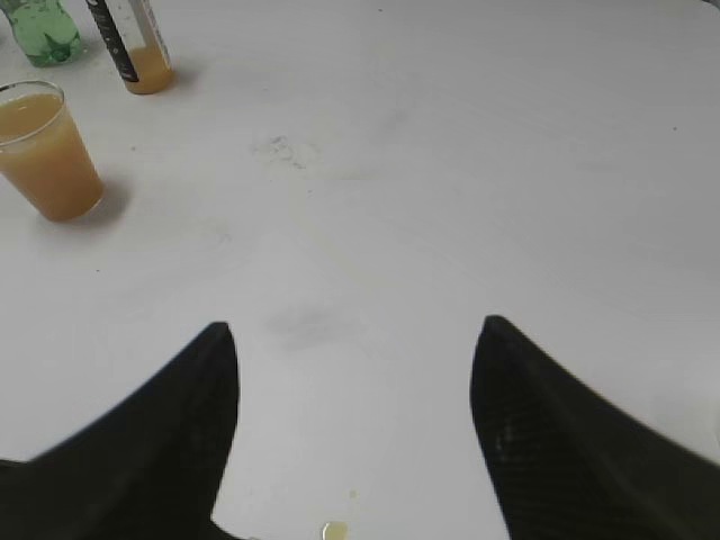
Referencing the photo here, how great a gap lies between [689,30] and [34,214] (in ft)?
2.093

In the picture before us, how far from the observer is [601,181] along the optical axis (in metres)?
0.449

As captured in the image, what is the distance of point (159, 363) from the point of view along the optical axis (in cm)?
37.1

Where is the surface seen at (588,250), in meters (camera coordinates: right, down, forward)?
(0.167, 0.001, 0.410)

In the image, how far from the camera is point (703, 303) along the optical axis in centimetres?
37.9

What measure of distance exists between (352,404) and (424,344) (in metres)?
0.062

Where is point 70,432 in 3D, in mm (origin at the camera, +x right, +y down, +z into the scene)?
(-182, 114, 347)

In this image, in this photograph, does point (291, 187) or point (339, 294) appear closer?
point (339, 294)

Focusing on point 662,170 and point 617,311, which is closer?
point 617,311

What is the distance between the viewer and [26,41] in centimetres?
56.2

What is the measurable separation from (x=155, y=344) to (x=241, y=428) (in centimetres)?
8.8

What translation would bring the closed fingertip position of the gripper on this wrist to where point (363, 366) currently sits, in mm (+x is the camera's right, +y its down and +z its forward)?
(2, 51, 242)

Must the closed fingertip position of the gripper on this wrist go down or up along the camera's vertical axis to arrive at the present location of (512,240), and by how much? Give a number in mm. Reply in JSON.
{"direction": "up", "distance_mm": 32}

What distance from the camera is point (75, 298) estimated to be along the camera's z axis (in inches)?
15.97

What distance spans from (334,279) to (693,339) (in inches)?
9.57

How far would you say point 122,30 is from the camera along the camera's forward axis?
49.3 centimetres

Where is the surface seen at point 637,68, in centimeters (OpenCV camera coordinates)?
(26.2, -17.3, 53.1)

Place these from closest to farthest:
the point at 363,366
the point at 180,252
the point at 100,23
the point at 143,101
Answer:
the point at 363,366 < the point at 180,252 < the point at 100,23 < the point at 143,101

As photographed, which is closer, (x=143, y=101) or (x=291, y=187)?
(x=291, y=187)

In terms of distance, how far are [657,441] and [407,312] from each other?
30.9 cm

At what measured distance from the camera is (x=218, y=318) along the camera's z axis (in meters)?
0.389

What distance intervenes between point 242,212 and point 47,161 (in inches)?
5.53

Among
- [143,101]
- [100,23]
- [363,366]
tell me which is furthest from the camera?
[143,101]

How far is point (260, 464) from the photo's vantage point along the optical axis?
12.98 inches

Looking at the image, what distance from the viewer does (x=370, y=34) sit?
58.8 cm

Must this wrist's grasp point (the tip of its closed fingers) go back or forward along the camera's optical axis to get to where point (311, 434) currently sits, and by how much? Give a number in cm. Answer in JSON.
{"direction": "forward", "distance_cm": 21.7}

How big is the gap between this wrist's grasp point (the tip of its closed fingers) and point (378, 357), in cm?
25.0
